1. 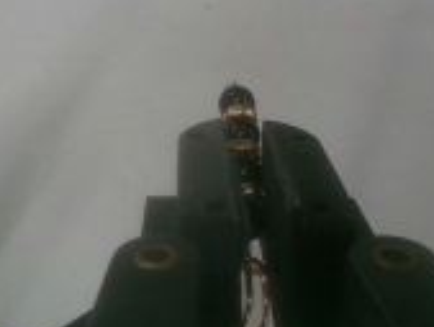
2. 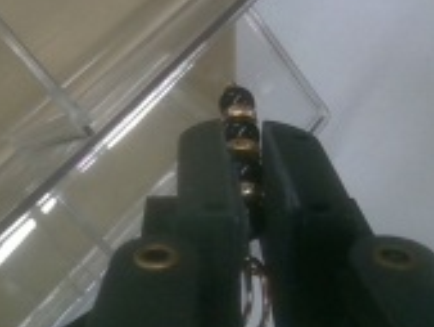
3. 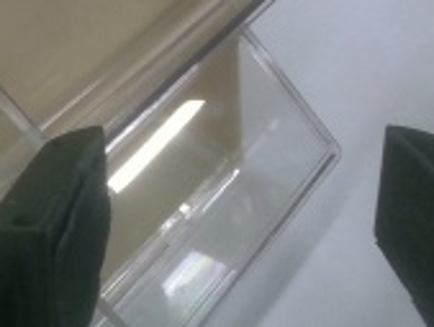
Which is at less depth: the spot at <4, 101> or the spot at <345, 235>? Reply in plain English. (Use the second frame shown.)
It looks like the spot at <345, 235> is nearer.
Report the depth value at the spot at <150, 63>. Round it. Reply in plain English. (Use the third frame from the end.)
21cm.
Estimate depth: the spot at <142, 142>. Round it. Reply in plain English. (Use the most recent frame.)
It's about 35cm away.
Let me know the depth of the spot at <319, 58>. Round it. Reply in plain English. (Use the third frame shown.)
I'd say 40cm.
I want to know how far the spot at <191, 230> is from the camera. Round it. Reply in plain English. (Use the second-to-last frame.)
About 8cm from the camera.
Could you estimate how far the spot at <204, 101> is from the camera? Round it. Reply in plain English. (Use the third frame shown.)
Maybe 33cm.
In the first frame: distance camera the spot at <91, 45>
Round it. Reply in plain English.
The depth is 21cm.
